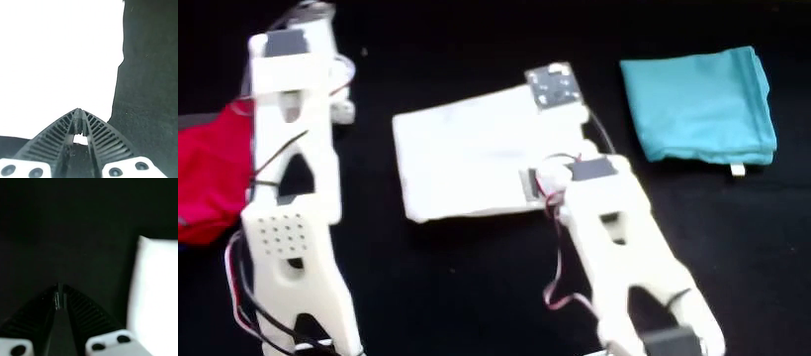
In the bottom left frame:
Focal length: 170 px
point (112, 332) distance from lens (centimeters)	8.1
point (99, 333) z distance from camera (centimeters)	8.2
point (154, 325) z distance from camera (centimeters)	16.4
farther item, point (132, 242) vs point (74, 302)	point (132, 242)
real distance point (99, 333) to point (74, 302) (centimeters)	2.9
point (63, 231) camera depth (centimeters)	13.5
